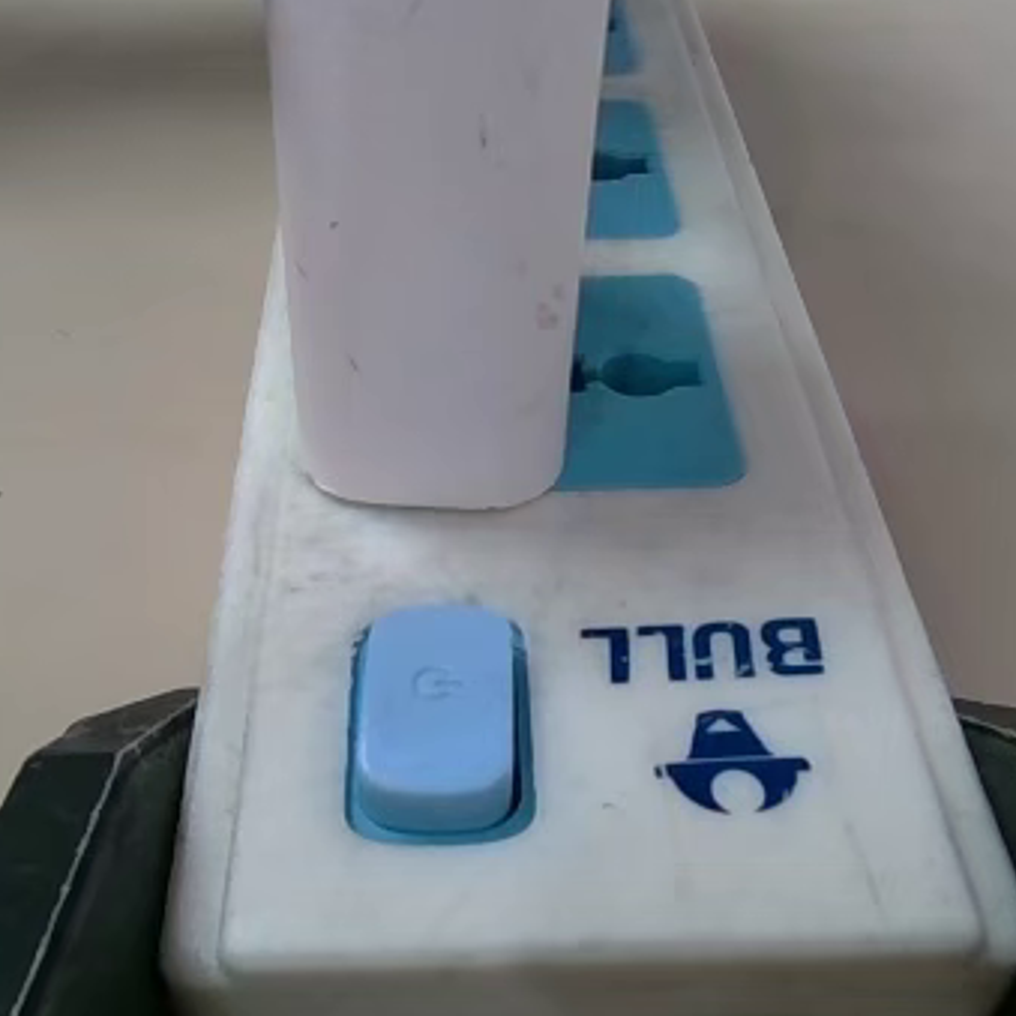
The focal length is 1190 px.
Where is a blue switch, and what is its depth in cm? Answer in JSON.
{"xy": [430, 717], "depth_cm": 8.0}
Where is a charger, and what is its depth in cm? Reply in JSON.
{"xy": [427, 199], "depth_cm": 8.0}
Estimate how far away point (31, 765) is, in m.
0.078
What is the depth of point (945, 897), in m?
0.073
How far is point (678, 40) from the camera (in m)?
0.162
